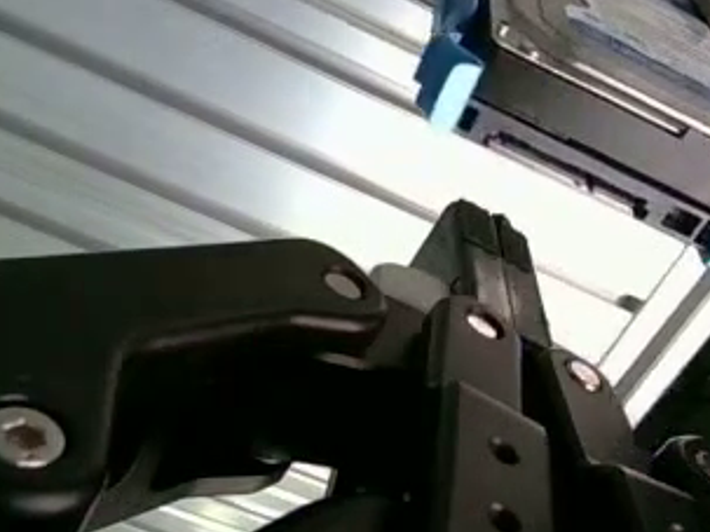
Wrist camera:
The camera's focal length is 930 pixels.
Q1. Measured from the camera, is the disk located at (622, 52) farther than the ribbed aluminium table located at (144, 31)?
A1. no

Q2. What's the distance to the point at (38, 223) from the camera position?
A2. 40.7 cm

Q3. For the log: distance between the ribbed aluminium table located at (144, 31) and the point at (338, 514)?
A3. 30.4 cm

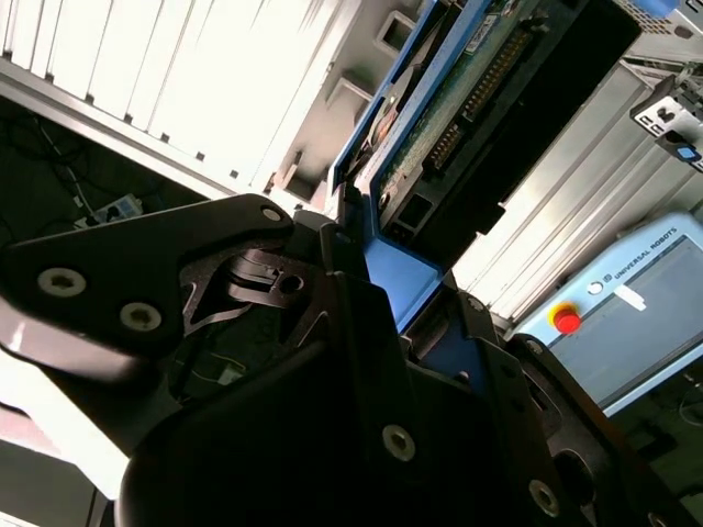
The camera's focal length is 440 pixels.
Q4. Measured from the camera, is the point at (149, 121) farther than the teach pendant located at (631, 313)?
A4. no

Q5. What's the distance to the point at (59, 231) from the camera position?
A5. 141.0 cm

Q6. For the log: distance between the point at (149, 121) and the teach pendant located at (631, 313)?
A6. 60.3 cm

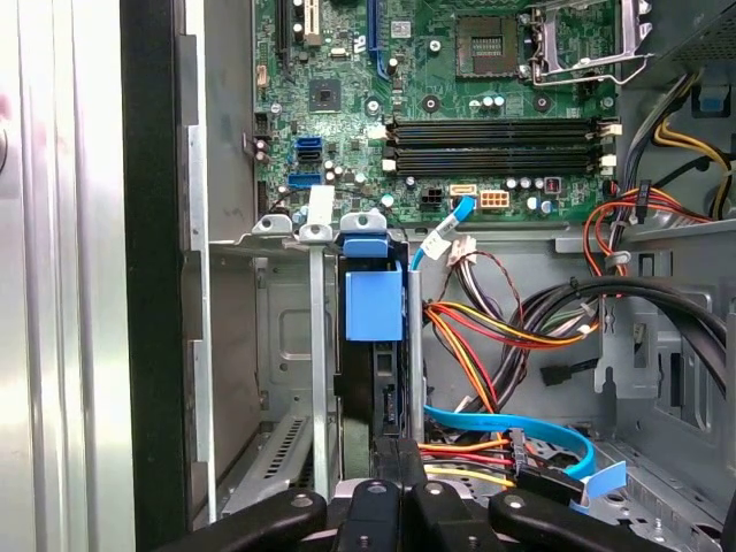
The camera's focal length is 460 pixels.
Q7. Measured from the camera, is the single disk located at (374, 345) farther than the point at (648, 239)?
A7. no

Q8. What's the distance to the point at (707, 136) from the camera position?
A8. 31.2 cm

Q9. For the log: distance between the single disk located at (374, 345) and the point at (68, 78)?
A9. 31.8 cm

